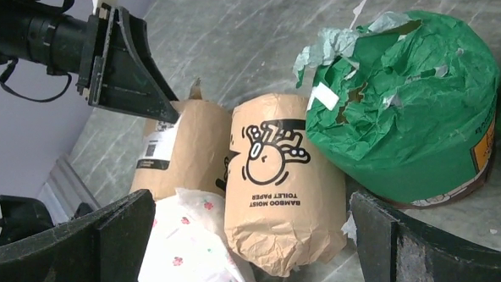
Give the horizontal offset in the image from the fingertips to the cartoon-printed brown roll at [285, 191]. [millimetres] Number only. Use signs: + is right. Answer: +19
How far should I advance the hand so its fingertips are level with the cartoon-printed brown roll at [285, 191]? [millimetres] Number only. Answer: 58
